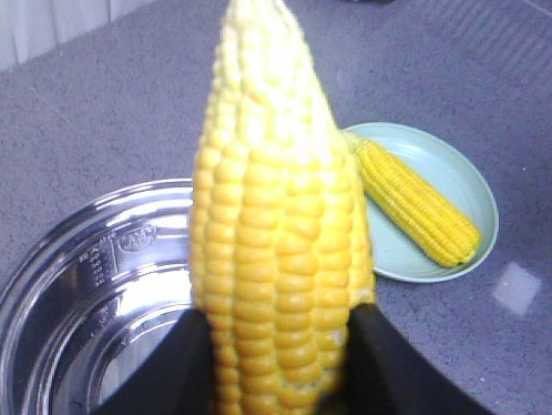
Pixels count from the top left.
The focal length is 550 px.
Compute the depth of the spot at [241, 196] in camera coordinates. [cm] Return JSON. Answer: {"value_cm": 10.8}
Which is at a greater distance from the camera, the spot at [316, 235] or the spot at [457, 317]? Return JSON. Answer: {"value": "spot at [457, 317]"}
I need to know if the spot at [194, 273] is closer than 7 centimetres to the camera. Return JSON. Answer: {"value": false}
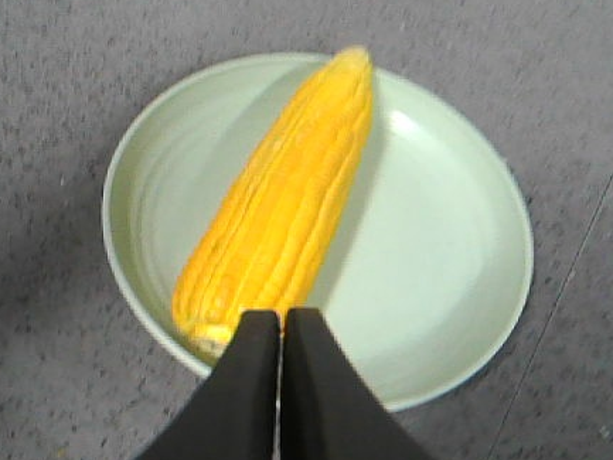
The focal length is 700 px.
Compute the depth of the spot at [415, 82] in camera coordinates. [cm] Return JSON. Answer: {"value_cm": 41.6}
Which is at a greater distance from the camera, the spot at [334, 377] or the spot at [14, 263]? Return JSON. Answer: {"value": "spot at [14, 263]"}
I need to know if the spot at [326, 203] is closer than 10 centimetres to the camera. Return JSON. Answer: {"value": false}
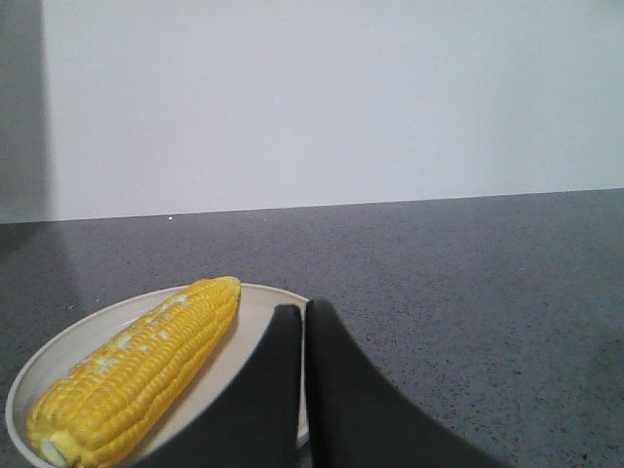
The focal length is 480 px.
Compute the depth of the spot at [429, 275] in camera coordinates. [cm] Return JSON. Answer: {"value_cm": 45.0}
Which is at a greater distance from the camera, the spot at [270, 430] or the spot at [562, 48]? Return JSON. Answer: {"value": "spot at [562, 48]"}
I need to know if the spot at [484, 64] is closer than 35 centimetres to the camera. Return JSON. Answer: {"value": false}
